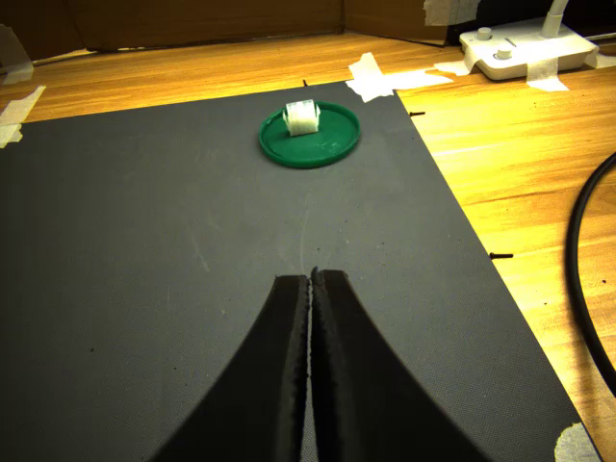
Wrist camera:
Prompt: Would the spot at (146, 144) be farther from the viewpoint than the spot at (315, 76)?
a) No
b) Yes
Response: a

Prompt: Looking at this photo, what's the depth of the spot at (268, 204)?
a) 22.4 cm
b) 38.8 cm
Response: b

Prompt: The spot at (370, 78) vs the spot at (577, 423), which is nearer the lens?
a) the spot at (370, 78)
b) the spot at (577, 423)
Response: b

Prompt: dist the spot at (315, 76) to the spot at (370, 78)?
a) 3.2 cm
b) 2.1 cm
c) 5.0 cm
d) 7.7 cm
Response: c

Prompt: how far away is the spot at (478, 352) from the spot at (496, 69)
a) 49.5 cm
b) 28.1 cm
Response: b

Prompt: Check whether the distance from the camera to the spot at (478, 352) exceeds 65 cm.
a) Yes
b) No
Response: b

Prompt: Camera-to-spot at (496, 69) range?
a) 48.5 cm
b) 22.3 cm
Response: a

